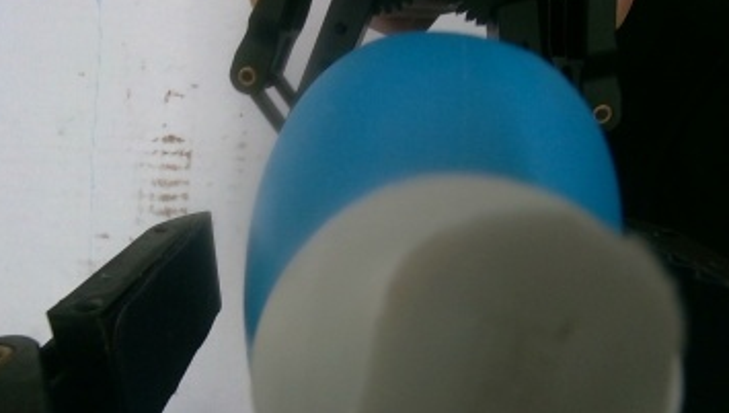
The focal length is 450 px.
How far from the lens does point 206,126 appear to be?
0.338 m

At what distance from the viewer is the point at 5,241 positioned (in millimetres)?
350

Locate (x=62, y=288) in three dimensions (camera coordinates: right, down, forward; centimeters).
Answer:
(-24.2, 6.6, 35.3)

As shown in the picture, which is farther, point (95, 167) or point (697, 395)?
point (95, 167)

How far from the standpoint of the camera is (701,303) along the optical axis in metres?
0.070

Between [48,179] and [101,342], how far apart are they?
356mm

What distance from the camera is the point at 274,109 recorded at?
13.7cm

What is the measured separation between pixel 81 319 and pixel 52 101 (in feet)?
1.172

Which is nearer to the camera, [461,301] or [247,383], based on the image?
[461,301]

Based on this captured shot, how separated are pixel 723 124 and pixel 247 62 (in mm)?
384

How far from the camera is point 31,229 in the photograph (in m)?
0.349

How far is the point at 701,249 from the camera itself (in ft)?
0.257

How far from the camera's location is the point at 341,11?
11.8 cm

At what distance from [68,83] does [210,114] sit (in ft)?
0.369

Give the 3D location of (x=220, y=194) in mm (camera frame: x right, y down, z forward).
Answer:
(-111, -10, 343)

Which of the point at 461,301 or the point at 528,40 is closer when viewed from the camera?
the point at 461,301

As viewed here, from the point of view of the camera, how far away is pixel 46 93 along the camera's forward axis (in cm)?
33.8
